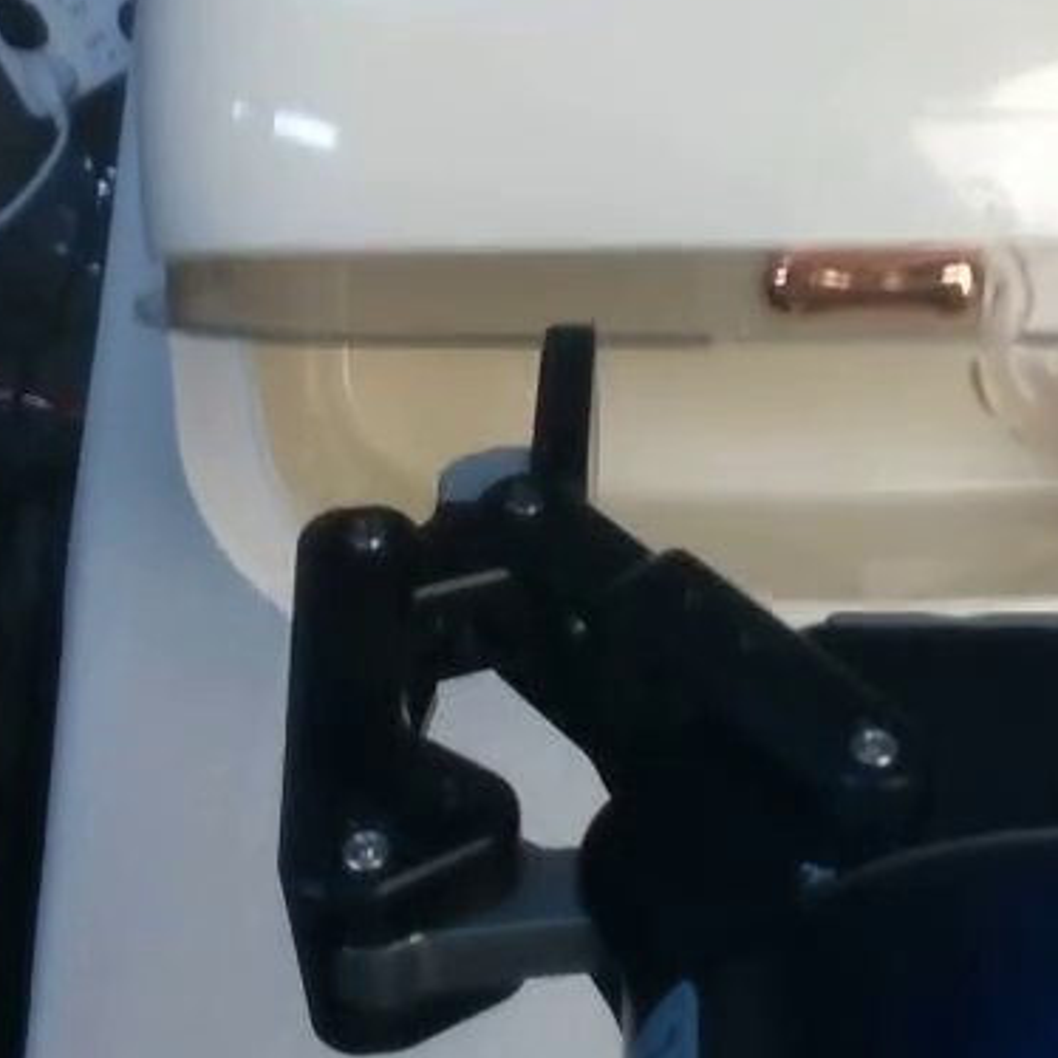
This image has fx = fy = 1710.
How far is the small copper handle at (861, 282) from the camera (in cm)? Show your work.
Real size ≈ 4.4 cm
Endpoints: (762, 282), (983, 282)
Size in the image = 983 - 762 = 221 px
Depth = focal length × real size / size in the image = 1710 × 4.4 / 221 = 34.0 cm
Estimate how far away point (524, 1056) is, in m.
0.68
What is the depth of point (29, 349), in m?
1.38
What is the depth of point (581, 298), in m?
0.34
